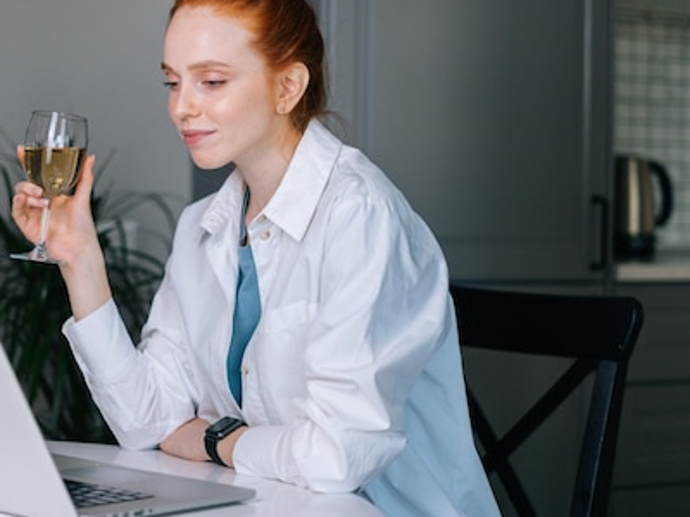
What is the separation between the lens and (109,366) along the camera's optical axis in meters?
1.74

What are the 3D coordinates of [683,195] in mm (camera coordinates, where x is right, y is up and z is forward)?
(1035, 192, 4201)

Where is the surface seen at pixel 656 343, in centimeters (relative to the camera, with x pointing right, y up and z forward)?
(76, -21, 337)

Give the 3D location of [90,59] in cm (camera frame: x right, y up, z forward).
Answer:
(-62, 49, 333)

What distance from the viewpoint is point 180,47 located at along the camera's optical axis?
1.73 m

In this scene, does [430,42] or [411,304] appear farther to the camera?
[430,42]

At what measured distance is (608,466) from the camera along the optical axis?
6.07ft

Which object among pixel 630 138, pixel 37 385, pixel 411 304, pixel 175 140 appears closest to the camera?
pixel 411 304

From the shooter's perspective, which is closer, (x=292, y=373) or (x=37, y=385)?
(x=292, y=373)

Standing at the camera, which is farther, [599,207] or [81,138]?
[599,207]

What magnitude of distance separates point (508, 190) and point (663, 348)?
1.95 feet

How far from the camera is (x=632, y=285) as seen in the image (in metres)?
3.33

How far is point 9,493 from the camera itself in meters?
1.27

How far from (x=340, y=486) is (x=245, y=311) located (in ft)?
1.26

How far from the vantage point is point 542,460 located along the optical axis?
10.5ft

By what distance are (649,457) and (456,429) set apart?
1809mm

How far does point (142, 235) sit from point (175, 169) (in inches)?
7.2

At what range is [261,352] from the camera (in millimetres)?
1693

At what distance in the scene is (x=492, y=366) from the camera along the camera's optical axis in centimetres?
315

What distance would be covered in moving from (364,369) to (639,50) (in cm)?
281

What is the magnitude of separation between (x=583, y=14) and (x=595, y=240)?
21.1 inches

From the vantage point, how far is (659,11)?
13.2ft

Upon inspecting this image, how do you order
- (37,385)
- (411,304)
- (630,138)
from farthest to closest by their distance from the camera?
(630,138)
(37,385)
(411,304)
